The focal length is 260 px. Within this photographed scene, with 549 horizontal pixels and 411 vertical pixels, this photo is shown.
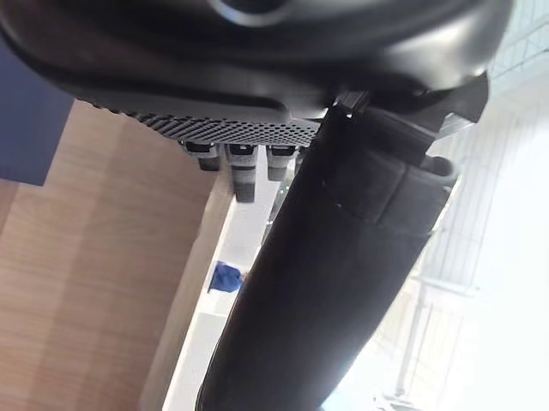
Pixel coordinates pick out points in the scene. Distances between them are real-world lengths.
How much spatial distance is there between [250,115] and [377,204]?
0.03 meters

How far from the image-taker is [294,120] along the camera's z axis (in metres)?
0.07

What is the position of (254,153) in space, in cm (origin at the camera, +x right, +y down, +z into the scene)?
(-1.6, -3.5, 13.7)

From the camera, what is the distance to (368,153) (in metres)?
0.05

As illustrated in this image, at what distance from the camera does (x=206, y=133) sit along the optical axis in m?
0.09

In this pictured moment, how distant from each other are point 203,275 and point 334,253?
15.8 centimetres

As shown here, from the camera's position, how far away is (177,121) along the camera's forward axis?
71 mm

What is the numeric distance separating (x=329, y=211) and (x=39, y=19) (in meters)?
0.05

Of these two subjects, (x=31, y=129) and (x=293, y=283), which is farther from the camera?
(x=31, y=129)

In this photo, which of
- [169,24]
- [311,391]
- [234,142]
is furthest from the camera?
[234,142]

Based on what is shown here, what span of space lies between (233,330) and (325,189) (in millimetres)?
43

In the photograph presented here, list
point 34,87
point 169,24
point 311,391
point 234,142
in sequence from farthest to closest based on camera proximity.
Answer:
point 34,87
point 234,142
point 311,391
point 169,24

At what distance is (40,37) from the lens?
1.47 inches

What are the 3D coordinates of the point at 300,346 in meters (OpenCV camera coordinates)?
(0.004, 0.029, 0.058)

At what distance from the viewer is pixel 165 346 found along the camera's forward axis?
0.19 metres

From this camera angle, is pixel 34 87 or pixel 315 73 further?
pixel 34 87

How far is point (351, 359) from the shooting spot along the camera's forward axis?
0.06 metres

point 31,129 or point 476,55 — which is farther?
point 31,129

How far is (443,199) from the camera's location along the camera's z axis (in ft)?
0.16

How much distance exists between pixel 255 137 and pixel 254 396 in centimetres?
7.7

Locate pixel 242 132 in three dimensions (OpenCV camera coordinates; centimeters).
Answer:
(-1.4, -2.8, 8.4)

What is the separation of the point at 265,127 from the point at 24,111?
188 mm

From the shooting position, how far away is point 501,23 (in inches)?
1.57
